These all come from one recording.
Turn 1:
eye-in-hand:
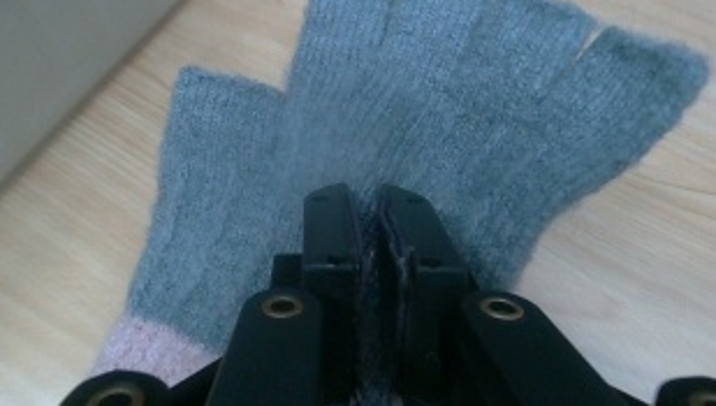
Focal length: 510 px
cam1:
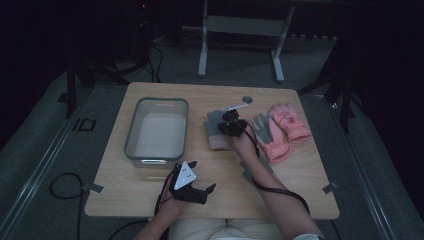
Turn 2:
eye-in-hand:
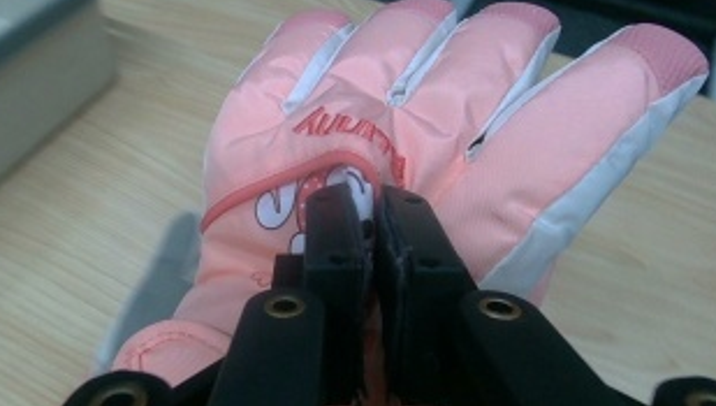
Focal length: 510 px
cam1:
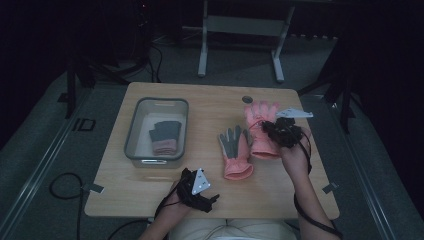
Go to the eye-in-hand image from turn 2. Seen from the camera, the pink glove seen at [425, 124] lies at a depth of 13.3 centimeters.
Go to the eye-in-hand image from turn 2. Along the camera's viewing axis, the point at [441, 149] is 12.8 centimeters out.
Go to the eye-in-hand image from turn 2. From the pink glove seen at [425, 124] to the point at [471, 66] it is 2.6 centimeters.
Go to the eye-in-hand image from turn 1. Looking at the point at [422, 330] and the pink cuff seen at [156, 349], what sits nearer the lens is the point at [422, 330].
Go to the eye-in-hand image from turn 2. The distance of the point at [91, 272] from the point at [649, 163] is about 38.2 centimeters.
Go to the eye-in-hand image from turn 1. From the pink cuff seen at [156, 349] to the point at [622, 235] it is 15.2 centimeters.
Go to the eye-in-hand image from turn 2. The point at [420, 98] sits 13.8 centimeters from the camera.
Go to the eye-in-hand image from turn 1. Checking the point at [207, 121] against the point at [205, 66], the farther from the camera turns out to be the point at [205, 66].
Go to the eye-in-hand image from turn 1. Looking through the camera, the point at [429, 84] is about 10.3 centimeters away.
